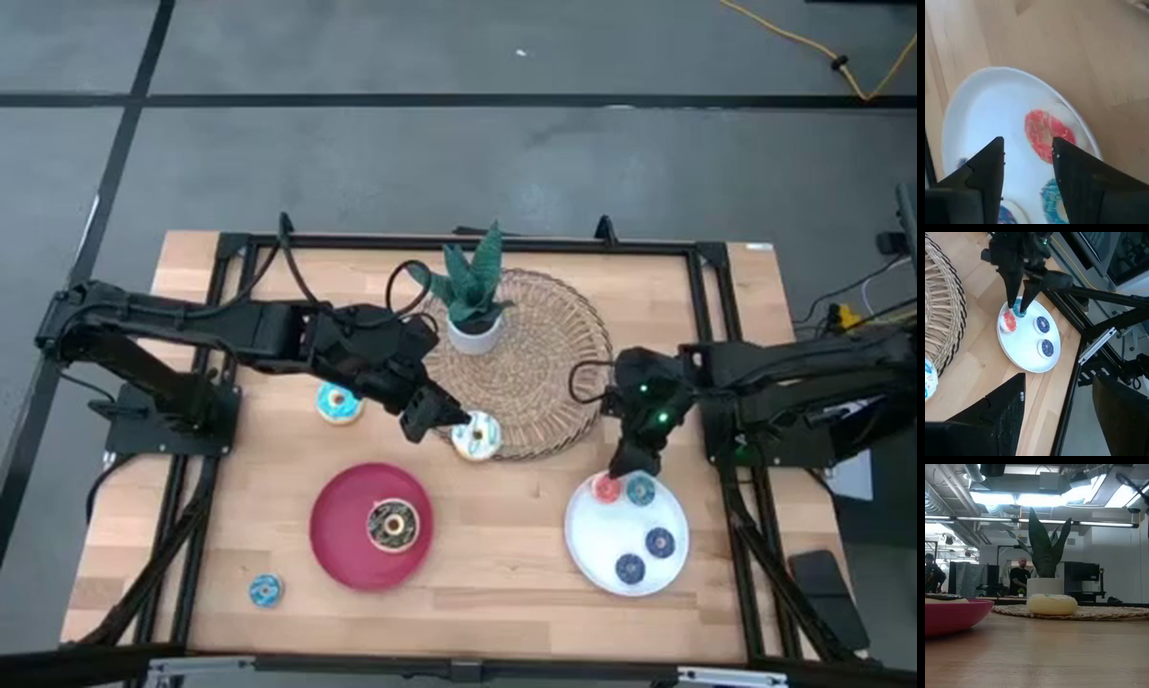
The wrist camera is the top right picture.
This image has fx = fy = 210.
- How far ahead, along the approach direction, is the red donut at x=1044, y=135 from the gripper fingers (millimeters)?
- 44 mm
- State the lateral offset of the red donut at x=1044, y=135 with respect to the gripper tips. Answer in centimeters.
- 1.5 cm to the right
